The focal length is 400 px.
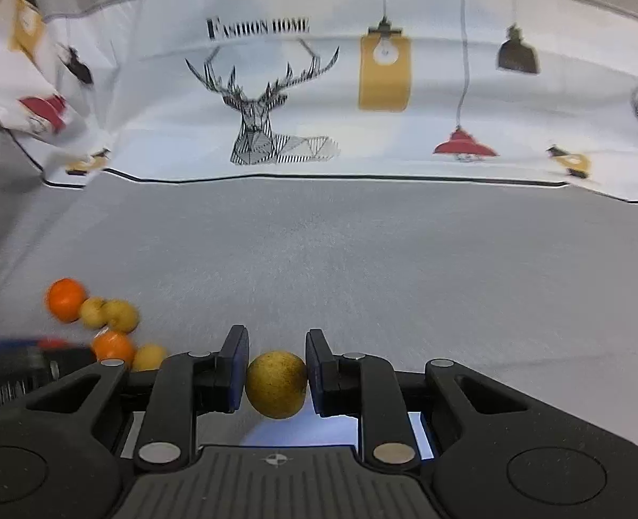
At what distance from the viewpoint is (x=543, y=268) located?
334 millimetres

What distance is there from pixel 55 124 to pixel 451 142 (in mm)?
490

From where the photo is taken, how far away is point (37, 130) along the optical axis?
36.3 cm

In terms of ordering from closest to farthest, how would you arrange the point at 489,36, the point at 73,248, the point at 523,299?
the point at 523,299 → the point at 73,248 → the point at 489,36

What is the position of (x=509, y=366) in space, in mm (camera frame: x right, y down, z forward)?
(150, 84, 279)

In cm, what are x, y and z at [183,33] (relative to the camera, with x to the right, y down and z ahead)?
(-16.4, -28.5, 42.2)

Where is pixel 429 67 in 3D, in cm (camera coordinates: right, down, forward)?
(13.8, -22.8, 42.8)

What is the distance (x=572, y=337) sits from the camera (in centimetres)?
28.8

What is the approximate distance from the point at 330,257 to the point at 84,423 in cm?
29.8

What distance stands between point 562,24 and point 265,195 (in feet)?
1.444

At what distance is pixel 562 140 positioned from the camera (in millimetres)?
449

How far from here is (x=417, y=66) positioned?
431 mm

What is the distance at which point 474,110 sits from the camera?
0.449 meters

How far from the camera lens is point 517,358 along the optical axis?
28.2 centimetres

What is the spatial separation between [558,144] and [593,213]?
12.9cm

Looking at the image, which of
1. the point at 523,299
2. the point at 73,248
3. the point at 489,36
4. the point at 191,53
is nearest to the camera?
the point at 523,299

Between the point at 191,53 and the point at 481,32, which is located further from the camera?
the point at 191,53

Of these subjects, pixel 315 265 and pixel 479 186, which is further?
pixel 479 186

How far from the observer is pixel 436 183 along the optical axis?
1.330ft

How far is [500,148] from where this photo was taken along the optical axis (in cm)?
44.6

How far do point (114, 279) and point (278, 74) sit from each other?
31.1 cm

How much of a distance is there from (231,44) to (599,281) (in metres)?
0.496

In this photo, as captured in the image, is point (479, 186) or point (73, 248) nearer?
point (73, 248)
